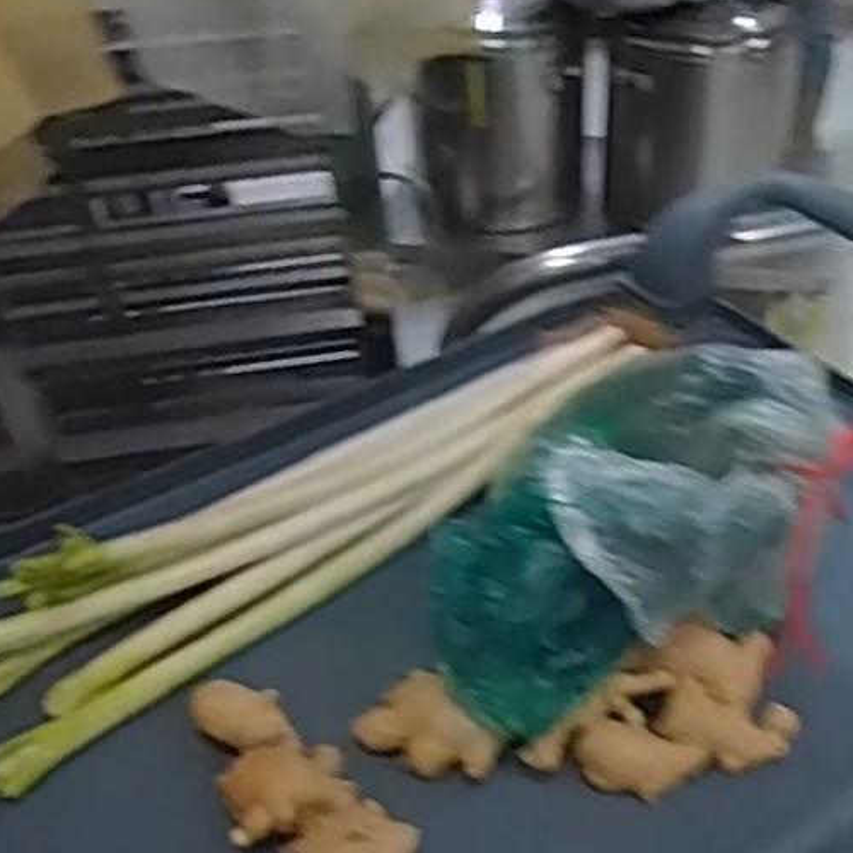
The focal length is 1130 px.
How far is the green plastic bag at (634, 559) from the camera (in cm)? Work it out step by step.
Edge pixels: (428, 615), (846, 422)
Actual size ≈ 27.4 cm
Size in the image = sqrt((846 - 428)^2 + (615 - 422)^2) = 460 px
Depth = focal length * actual size / size in the image = 1130 * 27.4 / 460 = 67.3 cm
